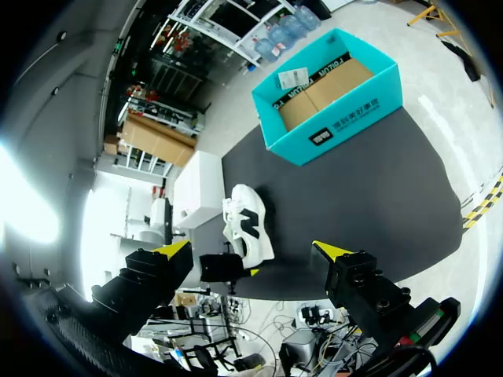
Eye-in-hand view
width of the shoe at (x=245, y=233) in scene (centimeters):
13
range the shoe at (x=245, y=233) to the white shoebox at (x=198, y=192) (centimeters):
35
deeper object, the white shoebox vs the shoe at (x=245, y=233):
white shoebox
